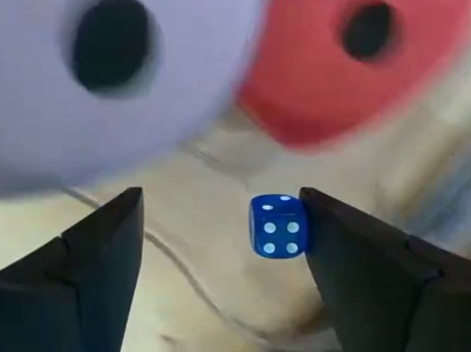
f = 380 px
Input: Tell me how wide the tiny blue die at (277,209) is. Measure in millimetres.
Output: Roughly 15 millimetres.
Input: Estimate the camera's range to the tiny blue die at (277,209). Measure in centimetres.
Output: Around 9.8 centimetres.
